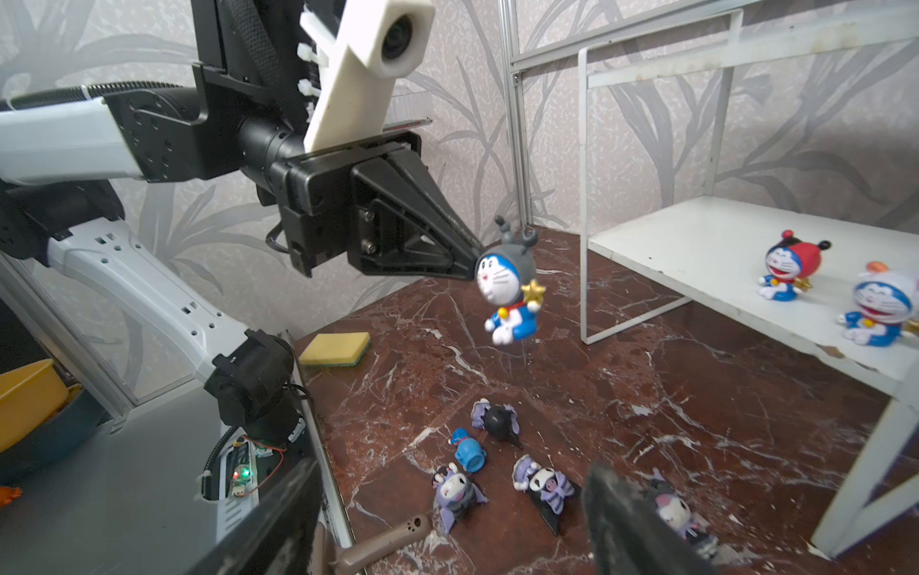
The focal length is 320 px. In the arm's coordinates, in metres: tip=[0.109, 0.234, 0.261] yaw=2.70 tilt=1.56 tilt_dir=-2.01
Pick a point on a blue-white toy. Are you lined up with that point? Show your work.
Blue-white toy: pixel (509, 294)
Where the gripper would land if lowered straight down: below the picture
Error right in the picture: about 0.032 m
Error up in the picture: about 0.070 m
Picture right, in the arm's axes = (cos(yaw), sin(yaw)) = (cos(2.70), sin(2.70)) = (-0.904, 0.427)
Picture up, in the arm's axes = (-sin(yaw), cos(yaw)) = (-0.427, -0.904)
Move = error right * picture right + error up * picture up = 0.032 * (-0.904, 0.427) + 0.070 * (-0.427, -0.904) = (-0.059, -0.050) m
Target = tip + move = (0.109, 0.234) + (-0.059, -0.050) = (0.050, 0.184) m
Distance to move = sqrt((-0.059)^2 + (-0.050)^2) = 0.077 m
Lined up (within 0.02 m)? 0.077 >= 0.02, so no
